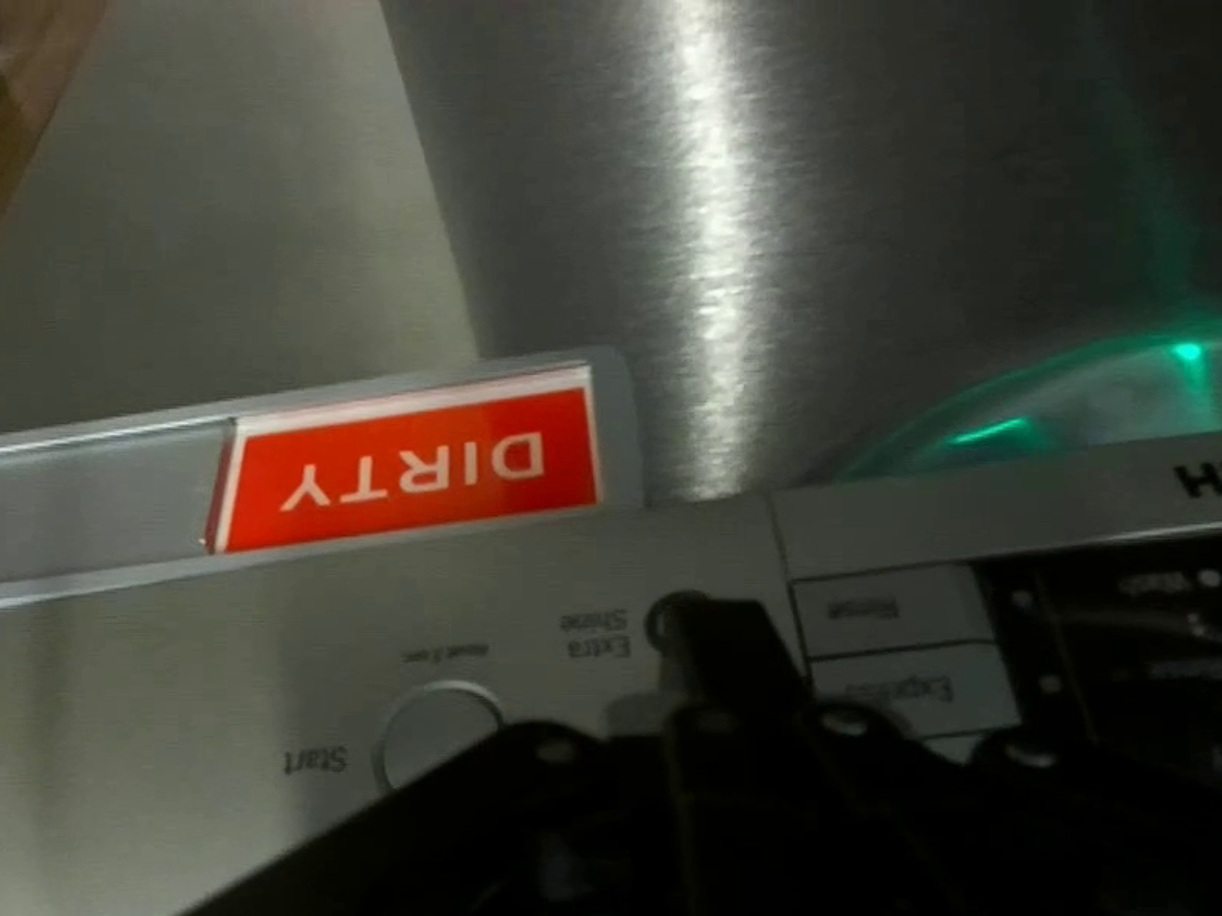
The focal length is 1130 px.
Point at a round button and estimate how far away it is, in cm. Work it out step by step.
Pixel: (446, 716)
Opposite edges: (375, 757), (487, 693)
Size in pixels = sqrt((487 - 375)^2 + (757 - 693)^2) = 129 px
Real size ≈ 2.1 cm
Distance from the camera = focal length * real size / size in pixels = 1130 * 2.1 / 129 = 18.4 cm
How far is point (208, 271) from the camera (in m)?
0.304
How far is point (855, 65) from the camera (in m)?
0.322
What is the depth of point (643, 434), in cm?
23.7
